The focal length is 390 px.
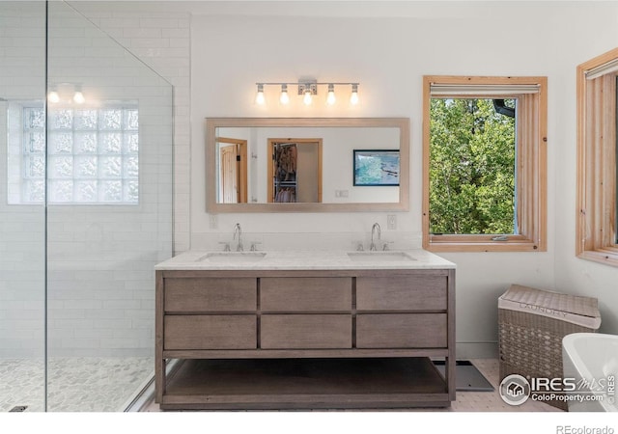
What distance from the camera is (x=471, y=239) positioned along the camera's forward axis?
301 cm

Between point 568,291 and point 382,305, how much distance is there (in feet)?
4.92

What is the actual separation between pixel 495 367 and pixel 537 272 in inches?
30.6

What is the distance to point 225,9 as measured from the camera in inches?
107

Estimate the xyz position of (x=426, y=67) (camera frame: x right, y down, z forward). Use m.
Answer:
(0.86, -1.10, 2.84)

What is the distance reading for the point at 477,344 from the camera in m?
2.90

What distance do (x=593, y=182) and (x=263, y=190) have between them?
2219 millimetres

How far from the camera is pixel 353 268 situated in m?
2.19

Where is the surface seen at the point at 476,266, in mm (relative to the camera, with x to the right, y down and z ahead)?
(1261, 374, 2898)

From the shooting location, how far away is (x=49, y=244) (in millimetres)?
1673

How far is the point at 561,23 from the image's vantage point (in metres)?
2.75

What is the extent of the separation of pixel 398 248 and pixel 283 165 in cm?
105

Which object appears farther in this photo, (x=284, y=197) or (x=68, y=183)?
(x=284, y=197)

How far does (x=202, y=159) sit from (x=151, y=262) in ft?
2.75

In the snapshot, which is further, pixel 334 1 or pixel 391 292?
pixel 334 1

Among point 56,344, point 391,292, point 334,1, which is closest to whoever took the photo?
point 56,344

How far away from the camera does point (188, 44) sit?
281cm

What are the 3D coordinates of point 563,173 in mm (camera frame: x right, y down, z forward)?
(1815, -313, 2748)

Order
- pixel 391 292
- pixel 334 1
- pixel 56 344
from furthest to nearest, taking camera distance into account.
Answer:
pixel 334 1
pixel 391 292
pixel 56 344

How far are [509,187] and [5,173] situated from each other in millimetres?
3242

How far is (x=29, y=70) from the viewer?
174cm

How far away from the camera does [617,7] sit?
7.38 ft

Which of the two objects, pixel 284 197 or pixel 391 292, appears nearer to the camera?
pixel 391 292
